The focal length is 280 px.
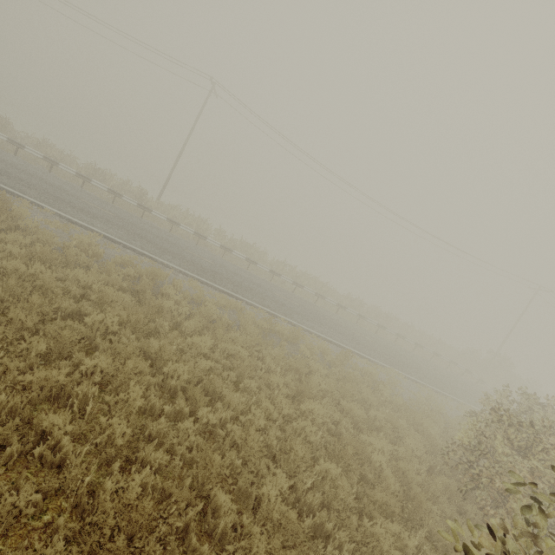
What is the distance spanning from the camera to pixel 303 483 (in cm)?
484

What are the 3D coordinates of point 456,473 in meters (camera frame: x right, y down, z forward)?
(5.00, 5.49, 7.75)

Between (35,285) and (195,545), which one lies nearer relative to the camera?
(195,545)

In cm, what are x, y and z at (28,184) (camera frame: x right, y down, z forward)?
(-1133, -424, 1261)

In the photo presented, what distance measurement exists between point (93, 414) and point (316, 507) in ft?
12.7

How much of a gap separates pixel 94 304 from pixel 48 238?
11.2ft

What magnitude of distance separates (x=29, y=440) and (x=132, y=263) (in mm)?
6863

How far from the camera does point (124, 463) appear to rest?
3.99 m

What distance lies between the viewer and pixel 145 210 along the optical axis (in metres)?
18.7

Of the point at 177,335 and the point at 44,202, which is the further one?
the point at 44,202

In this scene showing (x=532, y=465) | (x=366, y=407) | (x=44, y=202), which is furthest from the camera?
(x=44, y=202)

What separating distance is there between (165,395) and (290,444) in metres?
2.60

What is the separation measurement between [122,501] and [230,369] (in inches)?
176

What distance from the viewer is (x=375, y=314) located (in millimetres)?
27562

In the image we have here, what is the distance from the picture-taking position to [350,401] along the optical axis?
8.62 metres

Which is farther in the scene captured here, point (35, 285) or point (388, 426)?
point (388, 426)

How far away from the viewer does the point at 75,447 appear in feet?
12.7

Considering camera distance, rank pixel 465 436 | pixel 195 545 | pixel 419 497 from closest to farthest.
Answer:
pixel 195 545 → pixel 419 497 → pixel 465 436

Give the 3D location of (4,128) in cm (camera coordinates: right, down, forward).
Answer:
(-1817, -991, 1848)

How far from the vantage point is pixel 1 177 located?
462 inches

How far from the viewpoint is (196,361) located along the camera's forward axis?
6645mm

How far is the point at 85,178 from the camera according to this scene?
17.9 meters
